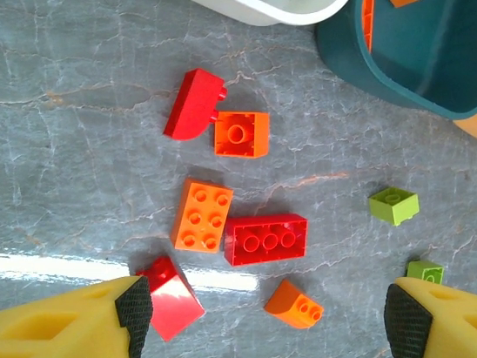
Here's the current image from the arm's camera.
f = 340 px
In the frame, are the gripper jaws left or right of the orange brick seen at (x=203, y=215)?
Right
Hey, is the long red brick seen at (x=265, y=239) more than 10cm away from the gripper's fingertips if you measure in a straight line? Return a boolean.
True
